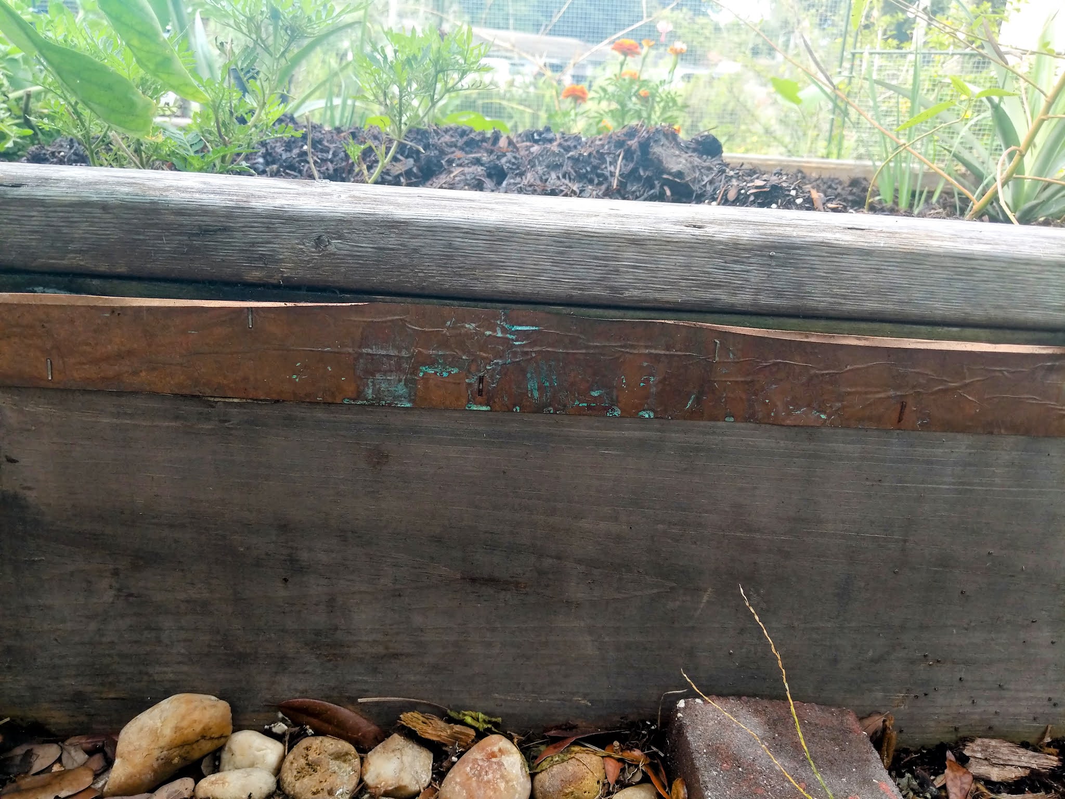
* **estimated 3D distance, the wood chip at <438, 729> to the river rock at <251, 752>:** 10.4 cm
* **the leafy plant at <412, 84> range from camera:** 56.4 cm
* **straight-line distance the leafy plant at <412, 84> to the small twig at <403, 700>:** 40.5 cm
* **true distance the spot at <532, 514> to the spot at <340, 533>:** 10.5 cm
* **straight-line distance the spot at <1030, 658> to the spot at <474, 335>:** 37.3 cm
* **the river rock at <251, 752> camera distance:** 45.2 cm
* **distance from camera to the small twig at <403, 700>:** 47.1 cm
